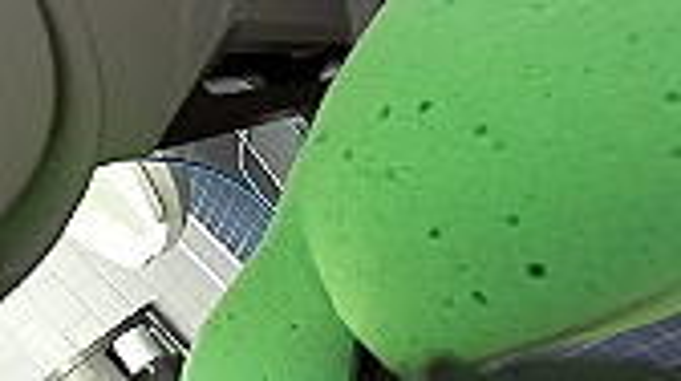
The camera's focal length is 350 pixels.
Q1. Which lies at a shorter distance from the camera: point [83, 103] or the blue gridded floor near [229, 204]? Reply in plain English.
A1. In this photo, of point [83, 103] and the blue gridded floor near [229, 204], the one closer to the camera is point [83, 103].

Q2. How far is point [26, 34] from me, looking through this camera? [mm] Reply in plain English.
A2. The camera sees point [26, 34] at a depth of 83 mm.

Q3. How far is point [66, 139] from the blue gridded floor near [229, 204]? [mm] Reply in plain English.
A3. Point [66, 139] and the blue gridded floor near [229, 204] sit about 1031 mm from each other.

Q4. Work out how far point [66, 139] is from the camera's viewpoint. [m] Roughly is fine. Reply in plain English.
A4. The distance between the lens and point [66, 139] is 0.09 m.

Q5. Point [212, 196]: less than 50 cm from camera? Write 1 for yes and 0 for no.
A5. 0

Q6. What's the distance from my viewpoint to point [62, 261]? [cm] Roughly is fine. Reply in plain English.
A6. In this image, the depth of point [62, 261] is roughly 95 cm.

